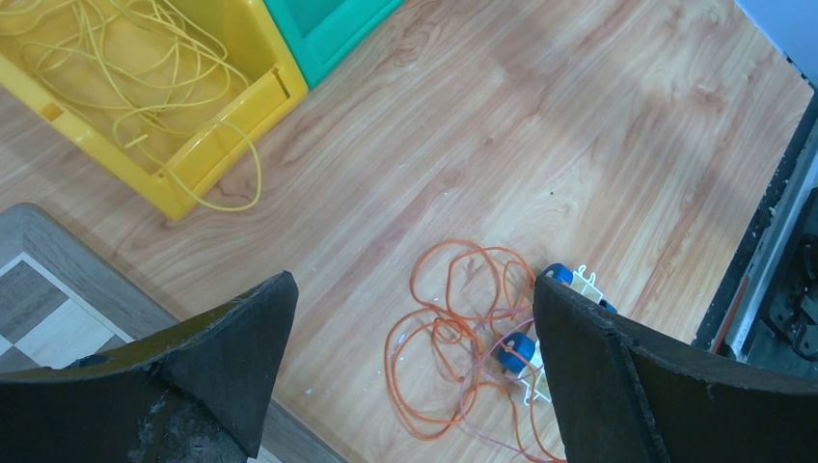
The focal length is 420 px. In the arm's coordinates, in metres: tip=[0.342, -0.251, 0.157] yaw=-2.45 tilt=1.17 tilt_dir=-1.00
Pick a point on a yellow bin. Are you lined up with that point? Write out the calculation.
Yellow bin: pixel (200, 153)
Spot straight below the gripper: (354, 314)
Gap right in the picture ≈ -0.099 m
Gap up in the picture ≈ 0.083 m
Picture right, in the arm's axes = (cos(yaw), sin(yaw)) = (cos(-2.45), sin(-2.45)) = (-0.770, -0.638)
Picture up, in the arm's axes = (-sin(yaw), cos(yaw)) = (0.638, -0.770)
Move = gap right × picture right + gap up × picture up = -0.099 × (-0.770, -0.638) + 0.083 × (0.638, -0.770) = (0.129, -0.001) m
Target = tip + move = (0.342, -0.251) + (0.129, -0.001) = (0.471, -0.252) m
Length of the move = √(0.129² + (-0.001)²) = 0.129 m
Lined up (within 0.02 m)? 0.129 ≥ 0.02, so no
